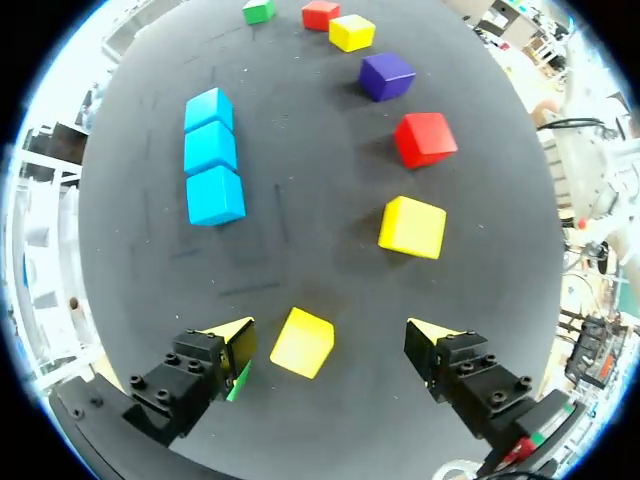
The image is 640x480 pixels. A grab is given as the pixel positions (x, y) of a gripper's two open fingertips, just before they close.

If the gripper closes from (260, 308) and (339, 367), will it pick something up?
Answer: Yes

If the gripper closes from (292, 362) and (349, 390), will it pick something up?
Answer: No

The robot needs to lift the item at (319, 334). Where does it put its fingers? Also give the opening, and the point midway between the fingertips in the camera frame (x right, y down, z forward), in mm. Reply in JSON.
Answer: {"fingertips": [[270, 318], [340, 350]], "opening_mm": 53, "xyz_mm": [-17, 63, 135]}

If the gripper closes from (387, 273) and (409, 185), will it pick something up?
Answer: Yes

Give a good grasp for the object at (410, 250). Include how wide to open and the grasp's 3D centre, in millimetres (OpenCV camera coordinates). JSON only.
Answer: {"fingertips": [[399, 266], [412, 195]], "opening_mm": 49, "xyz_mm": [51, -9, 134]}

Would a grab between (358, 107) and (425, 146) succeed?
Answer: No

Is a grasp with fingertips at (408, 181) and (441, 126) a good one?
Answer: Yes

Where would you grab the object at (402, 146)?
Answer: [[402, 111], [434, 185]]

